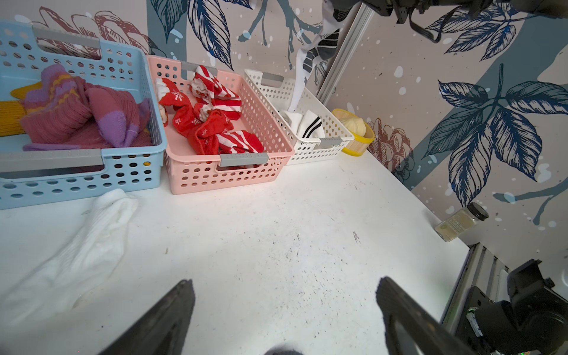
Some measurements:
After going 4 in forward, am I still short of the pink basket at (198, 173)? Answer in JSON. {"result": true}
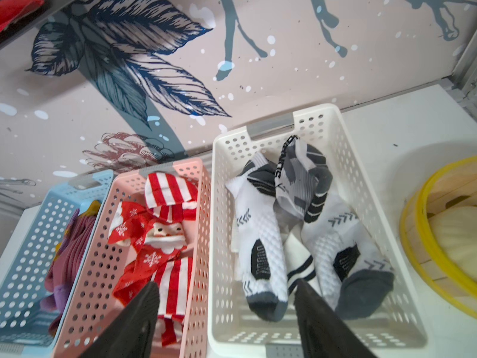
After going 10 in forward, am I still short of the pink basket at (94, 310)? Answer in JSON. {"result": false}
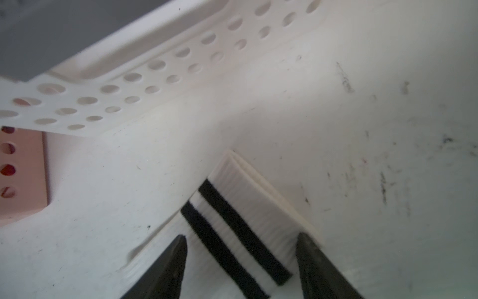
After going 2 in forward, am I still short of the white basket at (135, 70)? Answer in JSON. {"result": false}
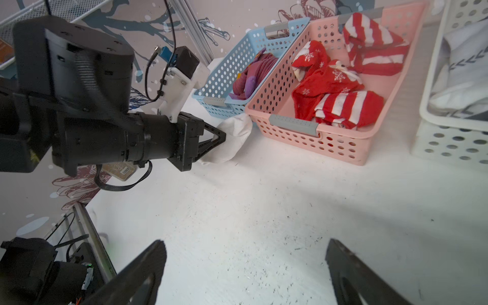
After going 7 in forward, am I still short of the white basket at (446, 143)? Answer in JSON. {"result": false}
